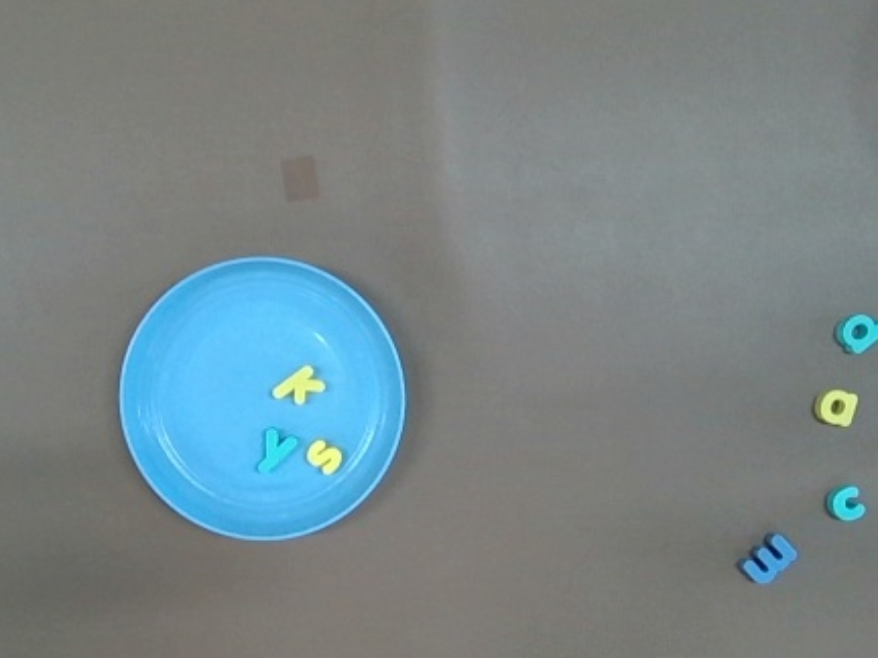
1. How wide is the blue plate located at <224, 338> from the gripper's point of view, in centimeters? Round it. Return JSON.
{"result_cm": 20}
